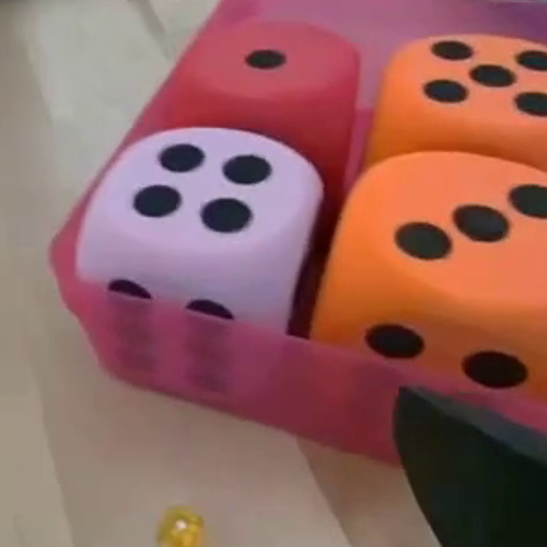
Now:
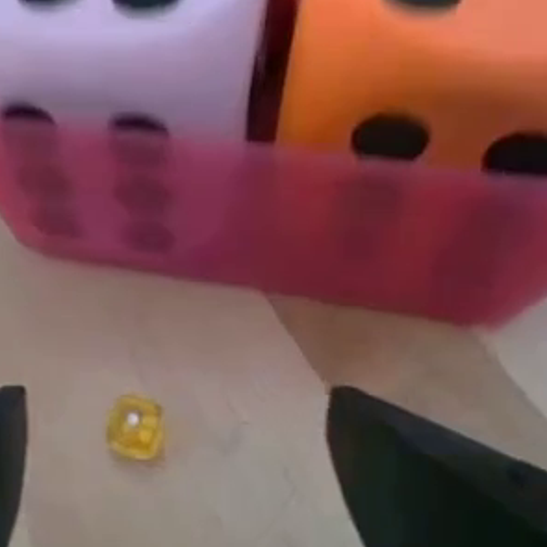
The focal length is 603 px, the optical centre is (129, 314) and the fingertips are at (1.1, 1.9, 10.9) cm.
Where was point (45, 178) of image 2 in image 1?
[135, 332]
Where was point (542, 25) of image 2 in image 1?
[508, 277]
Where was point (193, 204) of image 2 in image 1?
[246, 368]
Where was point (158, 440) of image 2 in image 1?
[197, 545]
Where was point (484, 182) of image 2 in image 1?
[463, 382]
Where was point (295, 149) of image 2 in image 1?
[326, 343]
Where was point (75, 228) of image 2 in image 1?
[152, 366]
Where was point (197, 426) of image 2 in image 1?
[232, 538]
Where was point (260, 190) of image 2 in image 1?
[297, 367]
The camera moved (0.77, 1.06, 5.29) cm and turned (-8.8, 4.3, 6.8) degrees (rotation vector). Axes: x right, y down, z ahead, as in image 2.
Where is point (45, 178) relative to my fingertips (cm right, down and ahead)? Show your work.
Same point in image 1: (135, 332)
Lens distortion: small
Corrected for the turn = (135, 332) rotated by (8.8, -4.3, -6.8) degrees = (86, 241)
Parallax in y = 241 - 178 = 63 px
Pixels from centre = 241 - 314 = -73 px
Depth = (focal length × move down - pixels from centre × move ahead) / parallax = (603 × 1.06 - (-73) × 5.29) / 63 = (639.18 - (-386.17)) / 63 = 1025.35 / 63 = 16.3 cm
Right of the camera = (x - centre x) × depth / focal length = (45 - 129) × 16.3 / 603 = -2.3 cm
Down from the camera = (y - centre y) × depth / focal length = (178 - 314) × 16.3 / 603 = -3.7 cm
Offset = (right, down, depth) - fingertips = (-2.3, -3.7, 16.3) - (1.1, 1.9, 10.9) = (-3.4, -5.6, 5.4) cm
Would closing now pinch that exact spot? no
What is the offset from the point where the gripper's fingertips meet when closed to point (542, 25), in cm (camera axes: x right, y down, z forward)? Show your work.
Same point in image 1: (508, 277)
Lens distortion: small
Corrected for the turn = (508, 277) rotated by (8.8, -4.3, -6.8) degrees = (444, 144)
Parallax in y = 144 - 25 = 119 px
Pixels from centre = 144 - 314 = -170 px
Depth = (focal length × move down - pixels from centre × move ahead) / parallax = (603 × 1.06 - (-170) × 5.29) / 119 = (639.18 - (-899.3)) / 119 = 1538.48 / 119 = 12.9 cm
Right of the camera ≈ 9.0 cm
Down from the camera ≈ -6.3 cm
Offset = (right, down, depth) - fingertips = (9.0, -6.3, 12.9) - (1.1, 1.9, 10.9) = (7.9, -8.2, 2.0) cm
Would closing now pinch that exact spot? no
